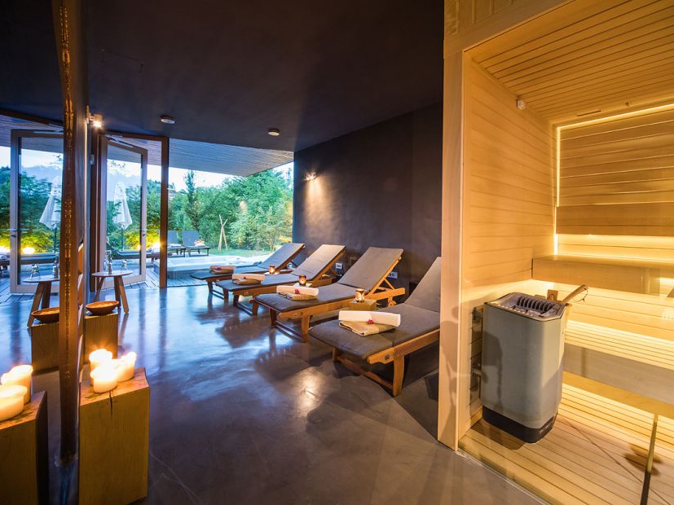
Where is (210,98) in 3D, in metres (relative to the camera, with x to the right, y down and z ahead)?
(-1.77, -2.15, 4.23)

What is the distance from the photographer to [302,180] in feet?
23.1

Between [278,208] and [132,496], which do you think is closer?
[132,496]

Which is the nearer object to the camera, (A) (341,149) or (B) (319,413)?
(B) (319,413)

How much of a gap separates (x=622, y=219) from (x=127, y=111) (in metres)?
6.43

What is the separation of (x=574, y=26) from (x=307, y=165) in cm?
567

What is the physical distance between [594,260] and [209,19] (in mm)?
3823

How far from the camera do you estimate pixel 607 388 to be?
2.18 meters

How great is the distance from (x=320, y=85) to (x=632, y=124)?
312 centimetres

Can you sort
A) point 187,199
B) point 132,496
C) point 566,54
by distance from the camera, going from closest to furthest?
point 132,496 → point 566,54 → point 187,199

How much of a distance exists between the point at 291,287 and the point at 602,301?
309cm

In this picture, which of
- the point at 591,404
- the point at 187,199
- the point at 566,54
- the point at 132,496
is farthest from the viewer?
the point at 187,199

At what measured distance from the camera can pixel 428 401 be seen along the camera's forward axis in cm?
231

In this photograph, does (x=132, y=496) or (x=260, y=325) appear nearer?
(x=132, y=496)

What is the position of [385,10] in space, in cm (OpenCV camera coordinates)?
(38, -194, 244)

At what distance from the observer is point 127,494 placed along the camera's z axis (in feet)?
4.43

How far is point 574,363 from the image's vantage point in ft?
6.89

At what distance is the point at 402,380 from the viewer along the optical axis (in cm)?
250

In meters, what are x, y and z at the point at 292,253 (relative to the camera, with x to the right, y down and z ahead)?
(-0.92, 0.03, 6.21)

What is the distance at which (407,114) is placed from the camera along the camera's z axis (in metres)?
4.73

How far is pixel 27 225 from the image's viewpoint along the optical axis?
5.18 m

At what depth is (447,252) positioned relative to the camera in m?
1.82

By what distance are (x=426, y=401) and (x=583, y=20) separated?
2.50 metres
